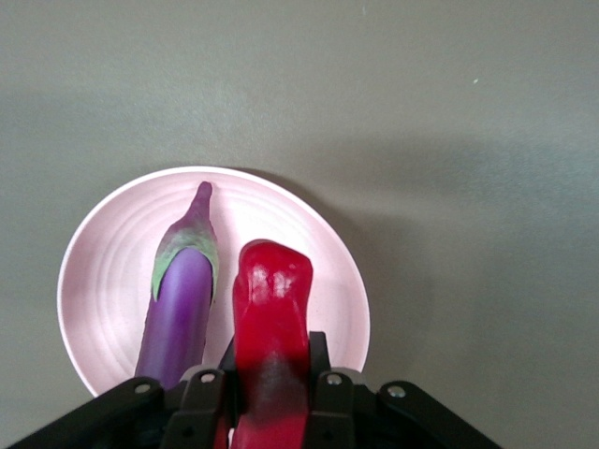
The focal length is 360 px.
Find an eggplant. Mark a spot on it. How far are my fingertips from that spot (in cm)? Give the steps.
Where the fingertips would meet: at (279, 365), depth: about 16.4 cm
Eggplant: at (180, 309), depth: about 20.2 cm
Forward = object depth - fingertip depth = 20.2 - 16.4 = 3.8 cm
Right of the fingertips: about -5.8 cm
Down from the fingertips: about -1.7 cm
Total distance = sqrt(forward^2 + right^2 + down^2) = sqrt(3.8^2 + (-5.8)^2 + (-1.7)^2) = 7.1 cm
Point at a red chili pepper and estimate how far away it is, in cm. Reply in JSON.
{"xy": [271, 327], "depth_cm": 11.7}
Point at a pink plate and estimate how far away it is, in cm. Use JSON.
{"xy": [103, 281], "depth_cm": 24.2}
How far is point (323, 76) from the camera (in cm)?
21.3
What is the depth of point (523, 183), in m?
0.217
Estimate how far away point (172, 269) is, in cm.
20.3
